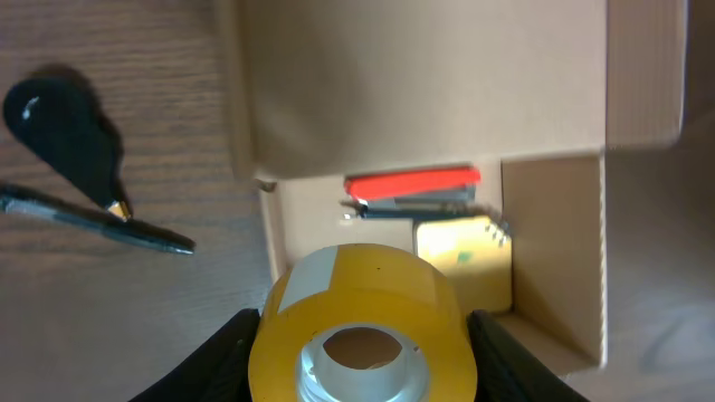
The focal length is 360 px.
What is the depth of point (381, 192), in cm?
25.5
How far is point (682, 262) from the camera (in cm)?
35.0
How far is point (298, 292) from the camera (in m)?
0.076
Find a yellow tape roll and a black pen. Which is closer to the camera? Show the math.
Yellow tape roll: pixel (359, 285), depth ~ 7.3 cm
Black pen: pixel (24, 201), depth ~ 22.8 cm
Compare the depths: 7.3 < 22.8
Closer to the camera: yellow tape roll
